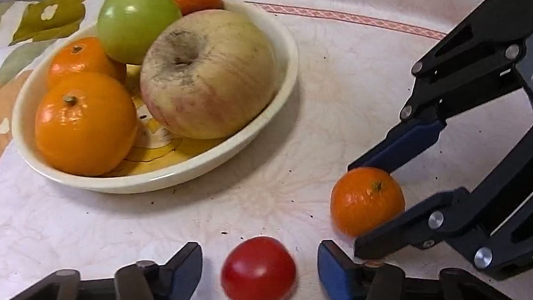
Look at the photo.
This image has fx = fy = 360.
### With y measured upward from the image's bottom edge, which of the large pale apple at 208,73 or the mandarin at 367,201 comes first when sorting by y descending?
The large pale apple

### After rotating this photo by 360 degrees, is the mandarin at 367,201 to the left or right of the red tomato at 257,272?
Right

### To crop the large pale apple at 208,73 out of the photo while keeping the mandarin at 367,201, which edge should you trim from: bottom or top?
Top

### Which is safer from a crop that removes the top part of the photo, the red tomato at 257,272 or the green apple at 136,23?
The red tomato

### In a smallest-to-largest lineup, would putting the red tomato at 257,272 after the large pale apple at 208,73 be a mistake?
Yes

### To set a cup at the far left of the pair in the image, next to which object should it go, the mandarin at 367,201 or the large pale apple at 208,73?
The large pale apple

